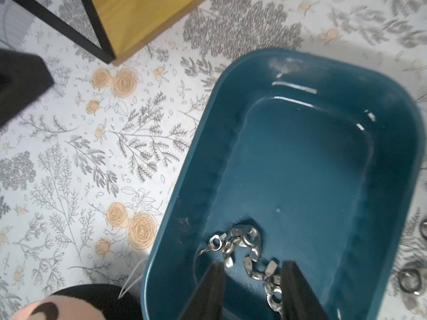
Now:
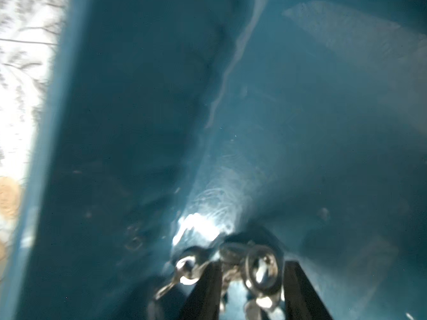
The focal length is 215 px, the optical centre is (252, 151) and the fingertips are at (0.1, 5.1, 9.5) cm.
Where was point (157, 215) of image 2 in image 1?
[201, 212]
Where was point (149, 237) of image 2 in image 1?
[195, 224]
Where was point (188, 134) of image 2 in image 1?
[217, 174]
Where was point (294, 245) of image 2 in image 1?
[265, 226]
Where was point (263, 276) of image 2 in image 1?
[253, 237]
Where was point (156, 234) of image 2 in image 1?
[199, 223]
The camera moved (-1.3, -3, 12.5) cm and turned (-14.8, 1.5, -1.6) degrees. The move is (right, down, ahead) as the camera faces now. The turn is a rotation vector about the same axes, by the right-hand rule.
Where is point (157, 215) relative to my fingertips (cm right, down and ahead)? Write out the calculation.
Same point in image 1: (201, 212)
Lens distortion: small
With the camera's turn undone = (201, 212) rotated by (14.8, -1.5, 1.6) degrees = (196, 154)
Disparity in y = 154 - 215 = -61 px
Pixels from centre = 154 - 151 = 3 px
Depth = (focal length · move down - pixels from centre · move ahead) / disparity = (215 · (-3) - 3 · 12.5) / (-61) = (-645 - 37.5) / (-61) = -682.5 / (-61) = 11.2 cm
Right of the camera ≈ -4.9 cm
Down from the camera ≈ 3.1 cm
From the fingertips = (right, down, depth) - fingertips = (-4.9, 3.1, 11.2) - (0.1, 5.1, 9.5) = (-5.0, -2.0, 1.7) cm
Is that point where the fingertips would close? no
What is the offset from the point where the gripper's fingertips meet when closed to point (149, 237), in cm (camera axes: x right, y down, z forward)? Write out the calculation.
Same point in image 1: (195, 224)
Lens distortion: small
With the camera's turn undone = (195, 224) rotated by (14.8, -1.5, 1.6) degrees = (191, 165)
Disparity in y = 165 - 237 = -72 px
Pixels from centre = 165 - 151 = 14 px
Depth = (focal length · move down - pixels from centre · move ahead) / disparity = (215 · (-3) - 14 · 12.5) / (-72) = (-645 - 175) / (-72) = -820 / (-72) = 11.4 cm
Right of the camera ≈ -5.5 cm
Down from the camera ≈ 4.3 cm
From the fingertips = (right, down, depth) - fingertips = (-5.5, 4.3, 11.4) - (0.1, 5.1, 9.5) = (-5.6, -0.8, 1.9) cm
Is that point where the fingertips would close? no
